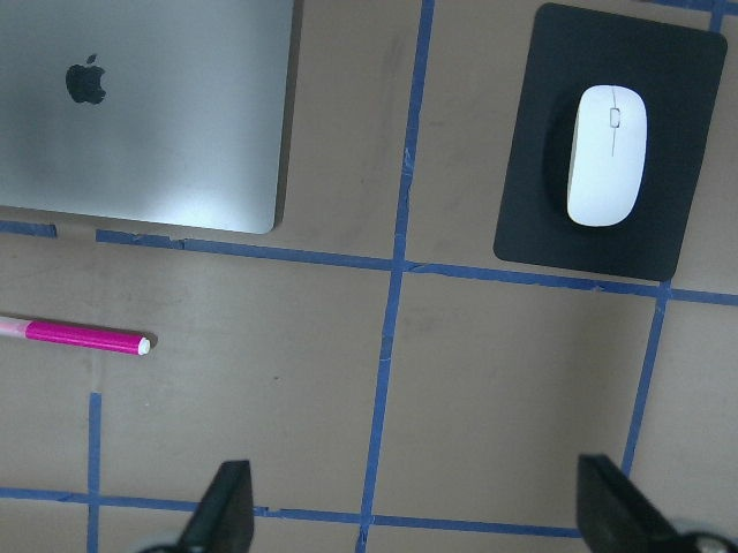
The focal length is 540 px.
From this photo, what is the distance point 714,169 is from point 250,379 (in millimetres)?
437

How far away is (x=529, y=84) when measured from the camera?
43.5cm

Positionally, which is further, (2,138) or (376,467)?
(376,467)

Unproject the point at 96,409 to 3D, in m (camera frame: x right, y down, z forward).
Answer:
(-0.240, 0.116, 0.466)

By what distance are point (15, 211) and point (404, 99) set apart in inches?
12.91

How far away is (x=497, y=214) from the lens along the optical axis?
0.452 m

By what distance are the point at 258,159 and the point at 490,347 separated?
25.3cm

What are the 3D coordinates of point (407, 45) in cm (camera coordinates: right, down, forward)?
(2.9, -18.3, 42.5)

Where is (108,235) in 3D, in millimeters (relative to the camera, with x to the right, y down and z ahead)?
(-216, -34, 441)

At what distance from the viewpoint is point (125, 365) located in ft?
1.512

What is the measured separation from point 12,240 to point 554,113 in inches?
17.98

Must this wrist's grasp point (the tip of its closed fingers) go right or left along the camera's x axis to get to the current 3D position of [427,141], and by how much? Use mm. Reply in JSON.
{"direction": "right", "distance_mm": 34}

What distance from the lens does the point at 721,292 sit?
0.475m

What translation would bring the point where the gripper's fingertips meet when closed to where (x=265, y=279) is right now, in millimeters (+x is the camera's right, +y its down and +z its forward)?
(-101, -55, 293)

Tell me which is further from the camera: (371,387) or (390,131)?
(371,387)

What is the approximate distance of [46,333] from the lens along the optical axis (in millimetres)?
440

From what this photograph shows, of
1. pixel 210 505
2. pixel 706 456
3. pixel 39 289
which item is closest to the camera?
pixel 210 505

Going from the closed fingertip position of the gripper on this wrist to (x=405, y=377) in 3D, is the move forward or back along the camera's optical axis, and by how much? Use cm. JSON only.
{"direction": "forward", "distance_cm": 31.3}

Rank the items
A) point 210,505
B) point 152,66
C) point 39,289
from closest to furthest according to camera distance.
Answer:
1. point 210,505
2. point 152,66
3. point 39,289

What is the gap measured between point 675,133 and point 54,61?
0.500m

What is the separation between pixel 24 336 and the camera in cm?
44.0

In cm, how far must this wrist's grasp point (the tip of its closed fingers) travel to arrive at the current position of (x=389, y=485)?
35.7

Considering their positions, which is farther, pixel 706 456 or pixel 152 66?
pixel 706 456

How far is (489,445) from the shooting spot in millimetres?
489

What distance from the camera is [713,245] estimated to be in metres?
0.467

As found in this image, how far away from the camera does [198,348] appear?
1.511ft

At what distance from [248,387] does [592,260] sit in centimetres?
31.8
